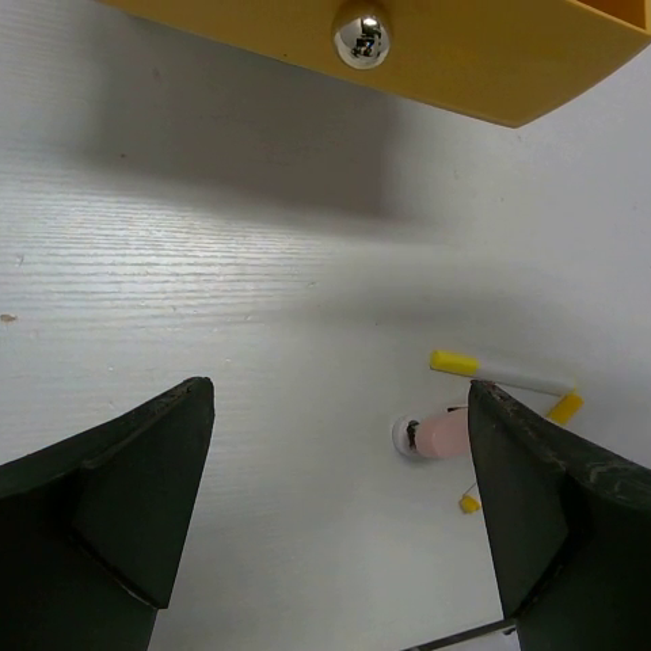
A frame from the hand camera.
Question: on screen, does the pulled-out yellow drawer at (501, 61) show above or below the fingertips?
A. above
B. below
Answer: A.

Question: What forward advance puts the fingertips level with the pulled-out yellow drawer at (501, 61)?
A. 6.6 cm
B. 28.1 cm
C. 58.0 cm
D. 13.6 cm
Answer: D.

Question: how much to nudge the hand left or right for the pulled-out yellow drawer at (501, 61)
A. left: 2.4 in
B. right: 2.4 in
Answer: B.

